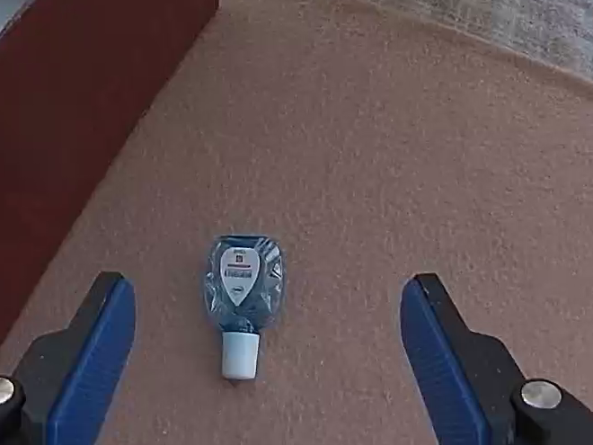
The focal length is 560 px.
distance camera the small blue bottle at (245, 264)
It's 20.5 centimetres away.
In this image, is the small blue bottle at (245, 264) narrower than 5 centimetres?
yes
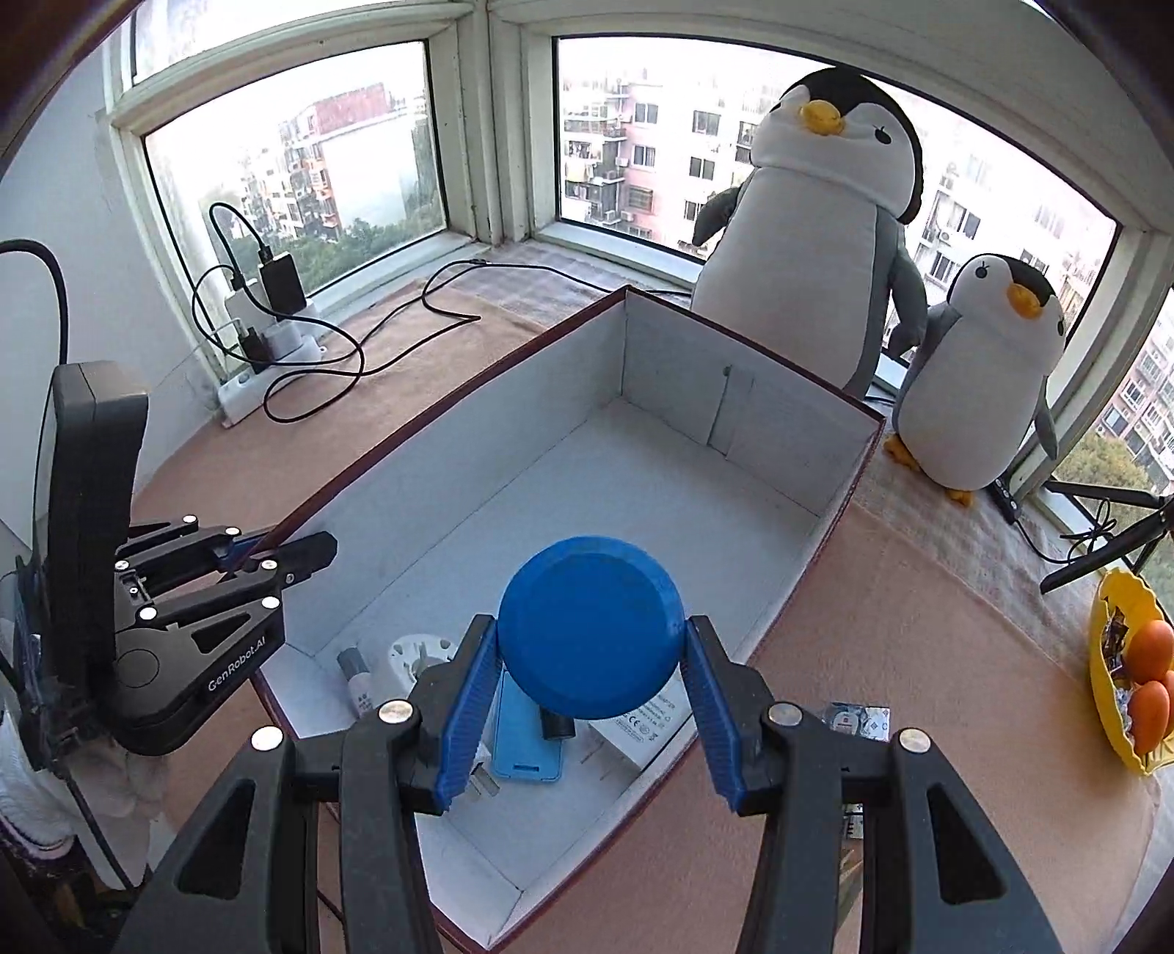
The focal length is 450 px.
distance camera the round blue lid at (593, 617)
It's 11.0 centimetres away.
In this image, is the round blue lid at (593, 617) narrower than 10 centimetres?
yes
